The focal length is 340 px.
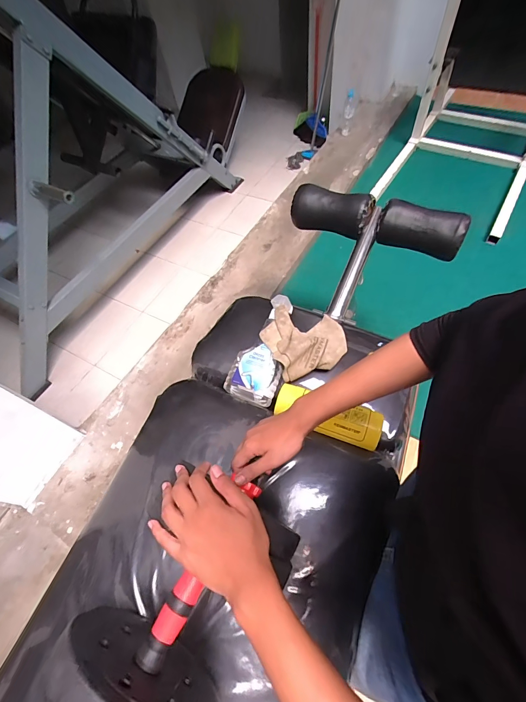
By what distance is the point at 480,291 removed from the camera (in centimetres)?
188.7

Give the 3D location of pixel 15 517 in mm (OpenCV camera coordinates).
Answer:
(-832, 558, 1141)

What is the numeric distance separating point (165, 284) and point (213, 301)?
601mm

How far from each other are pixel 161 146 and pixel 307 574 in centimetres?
228.2

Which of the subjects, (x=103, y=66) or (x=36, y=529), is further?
(x=103, y=66)

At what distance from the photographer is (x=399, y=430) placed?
62.3 centimetres

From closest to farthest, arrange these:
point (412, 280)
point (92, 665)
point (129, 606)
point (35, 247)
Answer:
point (92, 665) → point (129, 606) → point (35, 247) → point (412, 280)

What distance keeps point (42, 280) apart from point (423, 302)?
1.875 m

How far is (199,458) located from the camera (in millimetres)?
571

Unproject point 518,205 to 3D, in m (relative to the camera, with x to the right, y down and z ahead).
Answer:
(1.276, -0.725, 1.697)

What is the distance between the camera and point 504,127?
5.877 feet

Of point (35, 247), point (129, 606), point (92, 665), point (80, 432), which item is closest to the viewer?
point (92, 665)

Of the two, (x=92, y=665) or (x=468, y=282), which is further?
(x=468, y=282)

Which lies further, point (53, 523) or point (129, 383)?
point (129, 383)

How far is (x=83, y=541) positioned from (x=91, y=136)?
1.883 metres

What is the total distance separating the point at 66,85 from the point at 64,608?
6.293ft

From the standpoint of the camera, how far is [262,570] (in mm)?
309

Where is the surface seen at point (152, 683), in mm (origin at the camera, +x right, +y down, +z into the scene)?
(-116, 349, 356)

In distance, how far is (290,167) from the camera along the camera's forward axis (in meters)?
2.480

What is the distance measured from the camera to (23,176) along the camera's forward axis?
4.110 feet

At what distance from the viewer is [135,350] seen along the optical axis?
179.1 centimetres

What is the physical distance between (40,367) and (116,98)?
1247 mm

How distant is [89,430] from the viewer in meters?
1.257
